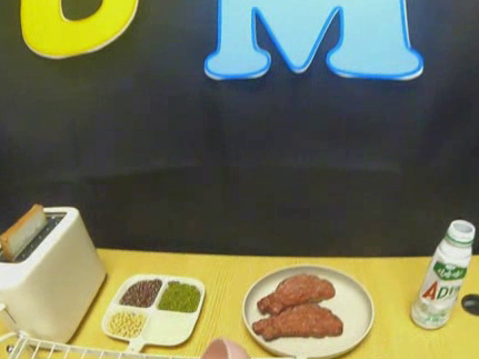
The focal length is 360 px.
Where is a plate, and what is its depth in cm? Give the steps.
Pixel: (350, 303)
Opposite edges: (244, 300), (371, 323)
Span in pixels = √((371 − 244)² + (323 − 300)²) = 129 px
Physical span ≈ 20.6 cm
Depth = focal length × physical span / span in pixels = 360 × 20.6 / 129 = 57.5 cm
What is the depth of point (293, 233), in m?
0.709
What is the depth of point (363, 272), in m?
0.674
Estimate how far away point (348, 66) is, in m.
0.525
